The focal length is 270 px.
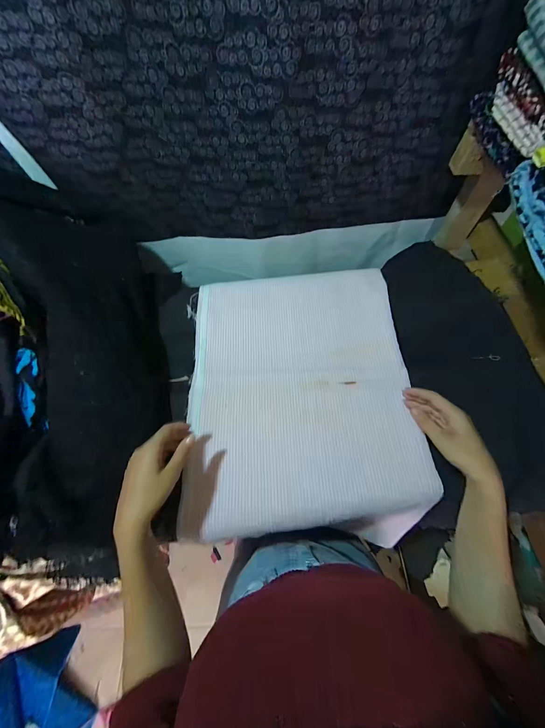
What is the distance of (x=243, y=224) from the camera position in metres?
0.666

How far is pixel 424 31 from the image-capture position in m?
0.412

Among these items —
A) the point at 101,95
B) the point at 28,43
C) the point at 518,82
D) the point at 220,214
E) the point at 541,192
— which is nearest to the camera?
the point at 541,192

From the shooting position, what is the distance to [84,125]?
48.4 cm

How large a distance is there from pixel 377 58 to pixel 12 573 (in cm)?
95.3

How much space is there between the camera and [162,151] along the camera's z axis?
0.535 m

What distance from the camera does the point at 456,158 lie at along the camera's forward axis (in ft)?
1.594

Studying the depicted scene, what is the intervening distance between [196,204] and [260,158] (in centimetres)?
17.9

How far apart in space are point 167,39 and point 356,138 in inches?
13.41

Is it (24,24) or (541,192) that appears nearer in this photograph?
(541,192)

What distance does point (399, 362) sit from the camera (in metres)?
0.484

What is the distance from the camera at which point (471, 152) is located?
46.3cm

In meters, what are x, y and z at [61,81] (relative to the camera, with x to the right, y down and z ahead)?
(-0.330, -0.441, 0.427)

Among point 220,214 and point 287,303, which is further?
point 220,214

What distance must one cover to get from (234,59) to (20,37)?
301mm

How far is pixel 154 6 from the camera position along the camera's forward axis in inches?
14.72

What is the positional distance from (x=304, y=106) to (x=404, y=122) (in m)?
0.196

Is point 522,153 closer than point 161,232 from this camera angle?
Yes

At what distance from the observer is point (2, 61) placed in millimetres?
402

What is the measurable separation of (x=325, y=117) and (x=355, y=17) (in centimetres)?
11.7

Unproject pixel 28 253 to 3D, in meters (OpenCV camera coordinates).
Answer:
(-0.361, -0.163, 0.404)

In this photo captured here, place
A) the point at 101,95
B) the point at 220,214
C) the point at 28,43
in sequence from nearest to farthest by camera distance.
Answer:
the point at 28,43 < the point at 101,95 < the point at 220,214

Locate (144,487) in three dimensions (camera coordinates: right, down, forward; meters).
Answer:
(-0.151, 0.145, 0.322)
